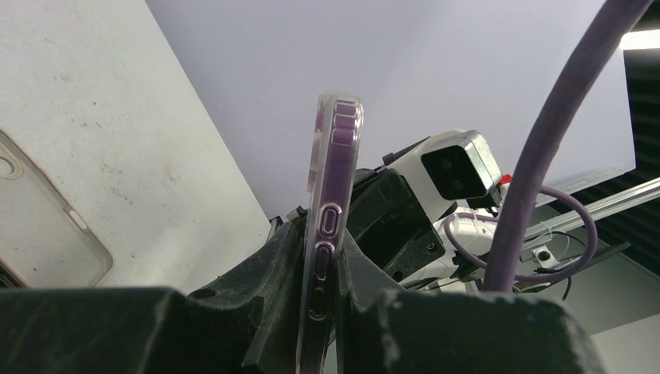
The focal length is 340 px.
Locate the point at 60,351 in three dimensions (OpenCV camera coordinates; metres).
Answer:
(-0.025, 0.015, 0.031)

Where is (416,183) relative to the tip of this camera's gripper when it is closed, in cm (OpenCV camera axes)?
(7.0, -2.3, 10.0)

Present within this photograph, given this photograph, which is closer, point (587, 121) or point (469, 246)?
point (469, 246)

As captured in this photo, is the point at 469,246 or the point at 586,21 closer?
the point at 469,246

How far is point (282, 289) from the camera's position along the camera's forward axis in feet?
0.282

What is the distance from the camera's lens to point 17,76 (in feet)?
1.002

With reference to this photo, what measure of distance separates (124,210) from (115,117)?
0.130 meters

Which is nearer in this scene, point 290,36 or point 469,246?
point 469,246

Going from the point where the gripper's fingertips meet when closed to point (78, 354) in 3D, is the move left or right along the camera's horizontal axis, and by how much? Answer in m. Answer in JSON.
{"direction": "left", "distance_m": 0.018}

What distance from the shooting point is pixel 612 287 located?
2717 millimetres

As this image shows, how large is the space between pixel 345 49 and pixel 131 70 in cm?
41.9

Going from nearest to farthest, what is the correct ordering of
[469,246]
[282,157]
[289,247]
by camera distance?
[289,247], [469,246], [282,157]

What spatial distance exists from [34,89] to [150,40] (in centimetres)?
32.2

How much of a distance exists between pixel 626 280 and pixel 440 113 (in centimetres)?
307.6

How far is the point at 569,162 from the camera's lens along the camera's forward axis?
86.4 cm

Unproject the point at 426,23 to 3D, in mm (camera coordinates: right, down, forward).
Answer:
(211, -357, 715)

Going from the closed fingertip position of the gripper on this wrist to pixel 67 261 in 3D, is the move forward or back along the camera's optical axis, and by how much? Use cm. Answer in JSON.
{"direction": "forward", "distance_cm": 12.6}

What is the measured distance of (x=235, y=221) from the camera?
0.615 metres

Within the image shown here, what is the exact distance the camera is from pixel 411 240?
0.785 ft

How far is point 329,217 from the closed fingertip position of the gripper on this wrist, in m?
0.050

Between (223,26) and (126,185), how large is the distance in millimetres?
457

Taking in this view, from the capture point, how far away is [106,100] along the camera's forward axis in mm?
409

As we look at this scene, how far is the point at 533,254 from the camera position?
0.817 metres

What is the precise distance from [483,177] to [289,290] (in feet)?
0.586

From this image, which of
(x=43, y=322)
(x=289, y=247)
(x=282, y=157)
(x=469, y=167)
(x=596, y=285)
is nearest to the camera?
(x=43, y=322)

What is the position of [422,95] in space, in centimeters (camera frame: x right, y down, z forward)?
(21.4, -21.7, 76.4)

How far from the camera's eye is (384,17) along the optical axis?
2.308 ft
